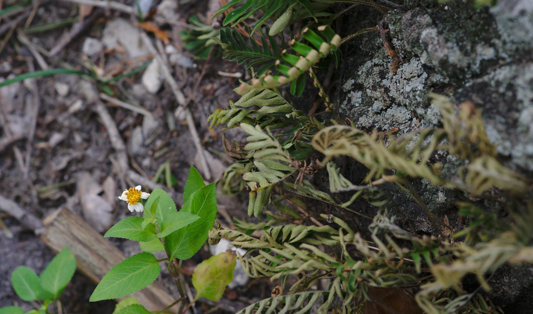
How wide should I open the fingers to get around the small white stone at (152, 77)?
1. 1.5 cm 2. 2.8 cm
1
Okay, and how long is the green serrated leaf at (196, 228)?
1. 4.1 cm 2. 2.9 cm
1
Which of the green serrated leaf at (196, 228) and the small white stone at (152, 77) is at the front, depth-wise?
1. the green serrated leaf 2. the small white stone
1
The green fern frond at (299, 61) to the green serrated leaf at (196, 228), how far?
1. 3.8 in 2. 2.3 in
1
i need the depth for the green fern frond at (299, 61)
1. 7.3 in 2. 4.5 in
1
